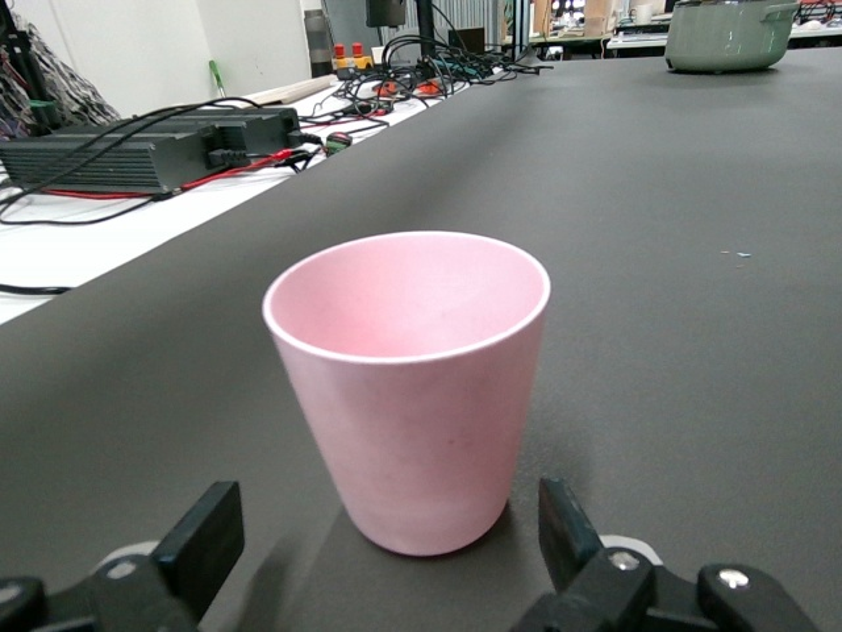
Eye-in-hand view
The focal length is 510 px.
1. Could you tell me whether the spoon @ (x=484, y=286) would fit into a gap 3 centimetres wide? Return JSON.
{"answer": null}
2. Give the pixel coordinates of any cup. Return JSON.
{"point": [411, 382]}
